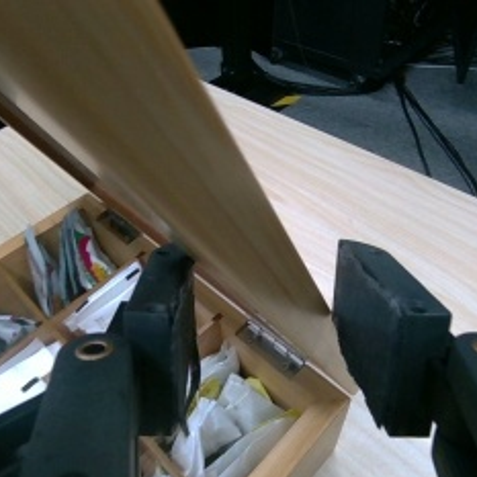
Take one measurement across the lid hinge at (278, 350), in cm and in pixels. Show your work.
Real size ≈ 3.7 cm
Edges: (246, 325), (300, 368)
Apparent size = √((300 - 246)² + (368 - 325)²) = 69 px
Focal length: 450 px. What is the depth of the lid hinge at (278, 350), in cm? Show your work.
Distance = focal length · real size / apparent size = 450 · 3.7 / 69 = 24.1 cm
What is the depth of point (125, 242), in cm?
29.1
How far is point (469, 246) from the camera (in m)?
0.364
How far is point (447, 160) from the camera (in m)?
1.407
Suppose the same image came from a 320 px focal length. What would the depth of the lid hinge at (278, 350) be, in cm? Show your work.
Distance = focal length · real size / apparent size = 320 · 3.7 / 69 = 17.2 cm
